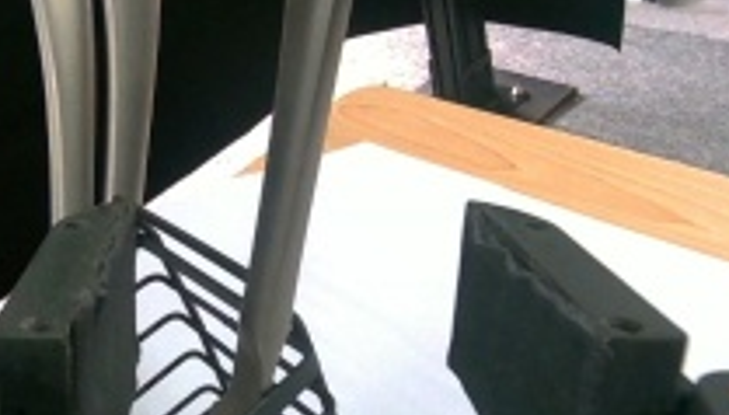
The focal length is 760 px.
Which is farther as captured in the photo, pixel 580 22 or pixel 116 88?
pixel 580 22

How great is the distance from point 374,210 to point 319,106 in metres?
0.266

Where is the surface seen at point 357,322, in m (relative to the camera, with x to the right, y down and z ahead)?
(-0.005, 0.050, 0.334)

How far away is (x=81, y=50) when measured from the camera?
0.192 meters

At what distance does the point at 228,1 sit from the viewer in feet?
4.099

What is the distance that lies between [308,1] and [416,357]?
0.709 feet

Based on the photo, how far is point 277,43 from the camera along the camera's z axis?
136.4 cm

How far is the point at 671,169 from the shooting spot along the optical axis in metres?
0.409

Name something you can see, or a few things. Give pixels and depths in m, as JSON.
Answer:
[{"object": "tall steel handle", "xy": [315, 99], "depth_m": 0.127}]

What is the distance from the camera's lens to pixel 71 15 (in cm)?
19.1

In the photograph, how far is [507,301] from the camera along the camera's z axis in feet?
0.308

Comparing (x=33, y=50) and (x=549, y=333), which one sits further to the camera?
(x=33, y=50)

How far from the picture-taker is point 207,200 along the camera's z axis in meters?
0.427

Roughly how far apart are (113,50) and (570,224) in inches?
9.21

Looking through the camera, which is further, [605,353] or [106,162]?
[106,162]

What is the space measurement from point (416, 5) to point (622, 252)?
1191 mm

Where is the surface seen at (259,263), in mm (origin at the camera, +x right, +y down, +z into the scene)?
(-20, 11, 143)

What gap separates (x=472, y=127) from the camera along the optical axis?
0.471m
